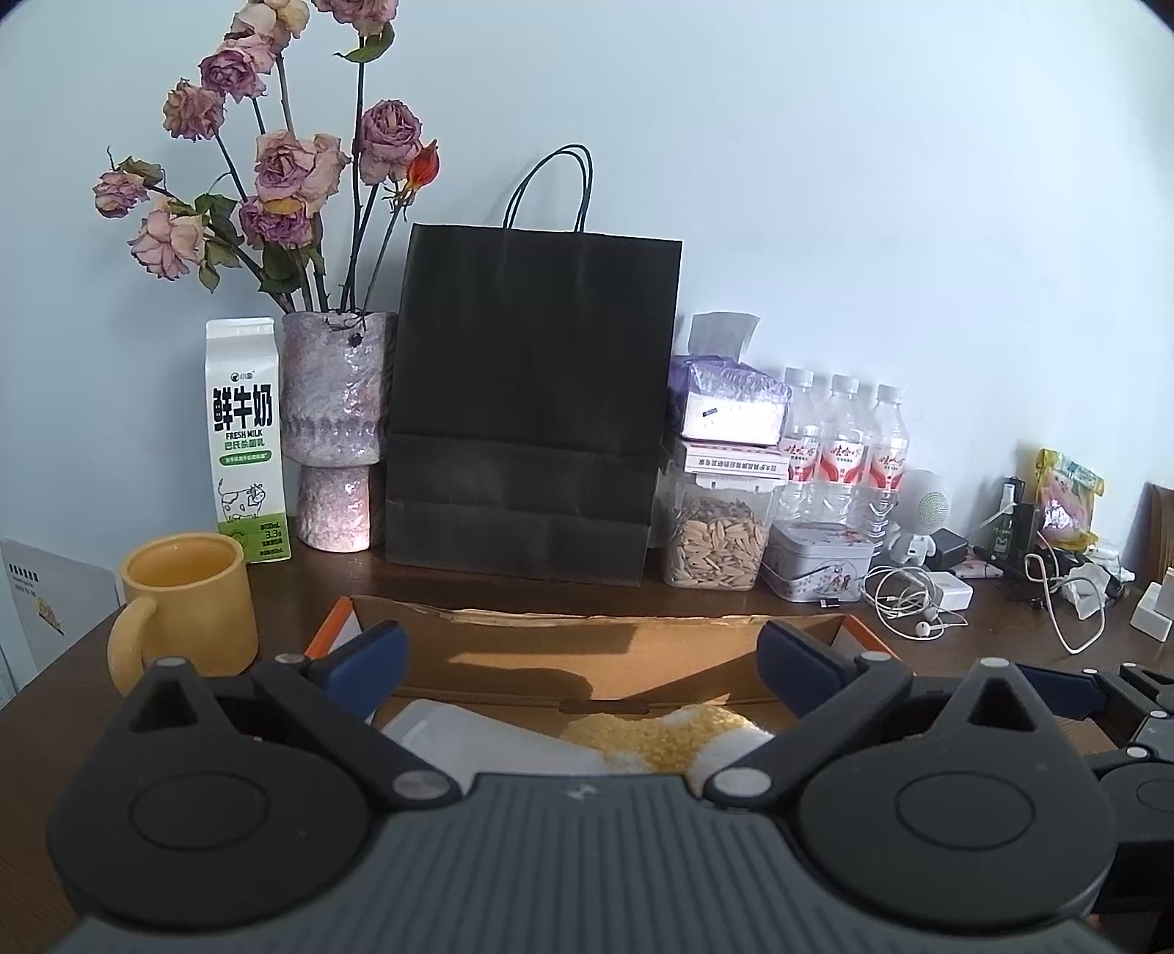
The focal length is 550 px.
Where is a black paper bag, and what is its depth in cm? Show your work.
Location: (528, 412)
Endpoints: (396, 344), (667, 374)
Apparent size = √((667 - 396)² + (374 - 344)²) = 273 px
Physical size ≈ 24.7 cm
Depth = focal length · physical size / apparent size = 550 · 24.7 / 273 = 49.8 cm
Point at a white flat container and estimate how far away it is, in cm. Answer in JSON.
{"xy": [477, 742], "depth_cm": 18.0}
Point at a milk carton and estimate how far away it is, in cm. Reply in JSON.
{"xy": [246, 441], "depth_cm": 43.0}
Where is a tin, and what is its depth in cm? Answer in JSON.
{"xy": [814, 562], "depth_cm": 50.5}
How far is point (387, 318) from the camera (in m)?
0.48
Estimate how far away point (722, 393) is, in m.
0.46
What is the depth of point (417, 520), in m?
0.51
